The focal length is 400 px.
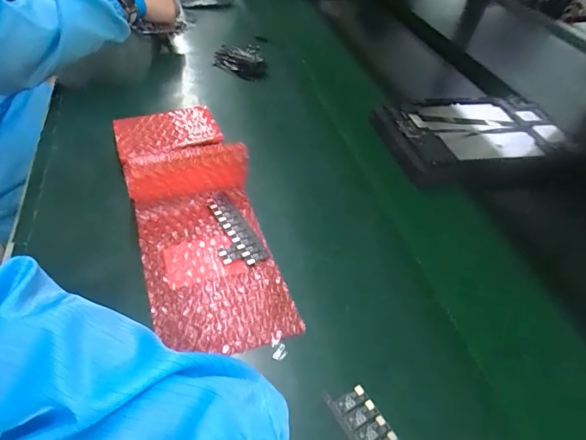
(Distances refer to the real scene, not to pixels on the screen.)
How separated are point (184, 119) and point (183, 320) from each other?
0.864ft

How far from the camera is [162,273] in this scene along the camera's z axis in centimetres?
35.6

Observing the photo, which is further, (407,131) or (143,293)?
(407,131)

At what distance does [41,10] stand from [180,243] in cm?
38.7

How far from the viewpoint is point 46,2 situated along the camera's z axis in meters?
0.506

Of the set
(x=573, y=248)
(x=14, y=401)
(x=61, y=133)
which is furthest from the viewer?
(x=573, y=248)

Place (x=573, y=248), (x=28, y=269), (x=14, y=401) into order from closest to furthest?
(x=14, y=401), (x=28, y=269), (x=573, y=248)

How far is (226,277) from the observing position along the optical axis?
1.192 ft

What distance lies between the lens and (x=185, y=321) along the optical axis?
330mm

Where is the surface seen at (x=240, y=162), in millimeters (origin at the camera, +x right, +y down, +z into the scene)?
(-56, -61, 415)

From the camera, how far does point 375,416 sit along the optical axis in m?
0.294

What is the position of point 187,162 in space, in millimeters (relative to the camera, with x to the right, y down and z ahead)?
(-104, -57, 384)

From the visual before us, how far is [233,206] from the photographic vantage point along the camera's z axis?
0.419 metres

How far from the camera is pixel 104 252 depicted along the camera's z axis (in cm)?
37.3

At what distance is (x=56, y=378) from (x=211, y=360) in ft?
0.273

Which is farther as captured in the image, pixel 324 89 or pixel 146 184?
pixel 324 89

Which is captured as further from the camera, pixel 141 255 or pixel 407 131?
pixel 407 131

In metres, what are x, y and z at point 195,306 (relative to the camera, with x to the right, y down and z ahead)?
(-0.085, 0.075, 0.339)

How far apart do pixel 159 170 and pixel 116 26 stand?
31.5 cm

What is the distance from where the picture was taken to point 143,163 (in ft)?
1.206

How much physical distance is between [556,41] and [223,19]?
0.891 metres

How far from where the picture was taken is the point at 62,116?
544 millimetres

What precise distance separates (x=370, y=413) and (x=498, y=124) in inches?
18.11
